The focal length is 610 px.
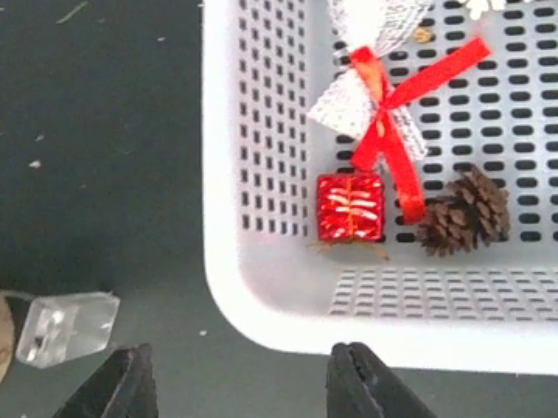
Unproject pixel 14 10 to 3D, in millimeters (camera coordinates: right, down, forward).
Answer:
(-189, -142, 411)

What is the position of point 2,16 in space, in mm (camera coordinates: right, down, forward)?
(-199, -139, 413)

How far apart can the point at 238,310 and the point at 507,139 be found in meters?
0.180

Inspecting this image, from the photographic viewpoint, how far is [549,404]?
332mm

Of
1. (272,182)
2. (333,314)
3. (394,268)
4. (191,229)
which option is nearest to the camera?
(333,314)

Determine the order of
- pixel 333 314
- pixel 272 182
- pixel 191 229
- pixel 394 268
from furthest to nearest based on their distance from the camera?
pixel 191 229, pixel 394 268, pixel 272 182, pixel 333 314

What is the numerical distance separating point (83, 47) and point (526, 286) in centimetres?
30.5

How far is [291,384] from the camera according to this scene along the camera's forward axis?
35.4cm

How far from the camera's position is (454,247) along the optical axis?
1.038ft

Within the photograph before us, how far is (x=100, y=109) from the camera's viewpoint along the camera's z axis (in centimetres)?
39.1

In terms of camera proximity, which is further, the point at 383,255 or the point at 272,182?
the point at 383,255

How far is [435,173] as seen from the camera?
34.3cm

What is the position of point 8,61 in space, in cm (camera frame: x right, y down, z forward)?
(-19.1, -10.4, 40.8)

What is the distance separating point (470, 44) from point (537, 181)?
8.3cm

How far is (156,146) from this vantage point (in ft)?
1.254

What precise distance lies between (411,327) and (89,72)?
0.271 m

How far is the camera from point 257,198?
29.1 cm

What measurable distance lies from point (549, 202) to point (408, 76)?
0.100 metres

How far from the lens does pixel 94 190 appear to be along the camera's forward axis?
38.7 centimetres

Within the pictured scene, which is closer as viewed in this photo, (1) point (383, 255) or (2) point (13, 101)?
(1) point (383, 255)

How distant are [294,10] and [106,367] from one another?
0.958 ft

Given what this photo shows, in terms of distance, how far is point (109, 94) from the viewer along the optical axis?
0.391m

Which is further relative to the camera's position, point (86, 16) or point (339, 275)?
point (86, 16)
